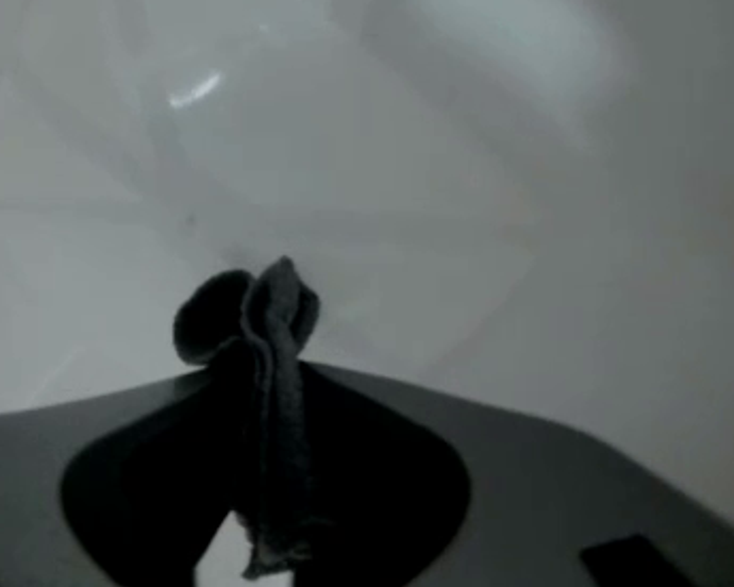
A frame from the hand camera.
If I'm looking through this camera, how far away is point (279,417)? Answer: Roughly 9.5 cm.
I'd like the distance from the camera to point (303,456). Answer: Roughly 9.2 cm.
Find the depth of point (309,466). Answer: Roughly 9.1 cm.
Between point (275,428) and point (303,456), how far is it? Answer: Roughly 1.1 cm.
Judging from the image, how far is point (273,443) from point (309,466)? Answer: Roughly 1.2 cm.
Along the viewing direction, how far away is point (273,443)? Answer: Roughly 9.1 cm.
